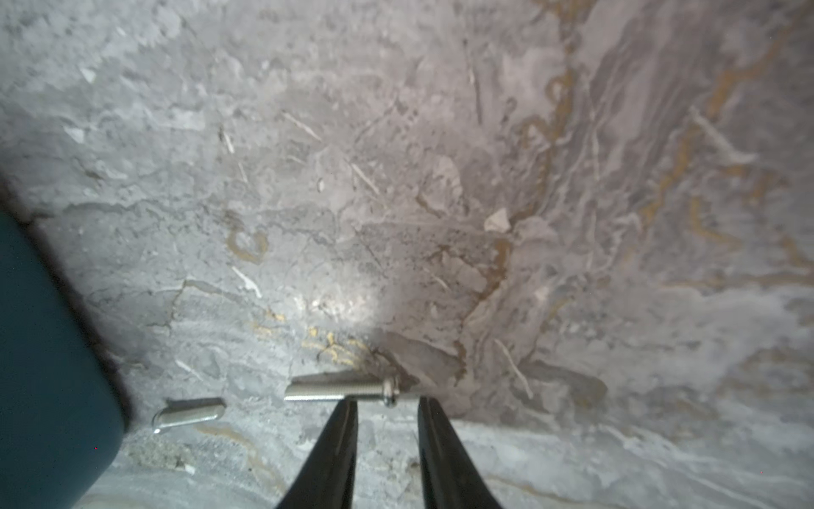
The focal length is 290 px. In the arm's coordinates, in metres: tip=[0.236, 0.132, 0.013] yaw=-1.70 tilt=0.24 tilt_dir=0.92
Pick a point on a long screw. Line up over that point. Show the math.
Long screw: pixel (303, 391)
Going straight down, the gripper lands at: (395, 403)
Gap right in the picture ≈ -0.034 m
Gap up in the picture ≈ -0.001 m
Picture right, in the arm's axes = (cos(yaw), sin(yaw)) = (cos(-1.70), sin(-1.70)) = (-0.129, -0.992)
Picture up, in the arm's axes = (-sin(yaw), cos(yaw)) = (0.992, -0.129)
Move = gap right * picture right + gap up * picture up = -0.034 * (-0.129, -0.992) + (-0.001) * (0.992, -0.129) = (0.003, 0.034) m
New position = tip + move = (0.236, 0.132) + (0.003, 0.034) = (0.239, 0.166) m
Distance to move = sqrt(0.003^2 + 0.034^2) = 0.034 m
Lined up to begin with (within 0.02 m)? 0.034 >= 0.02, so no
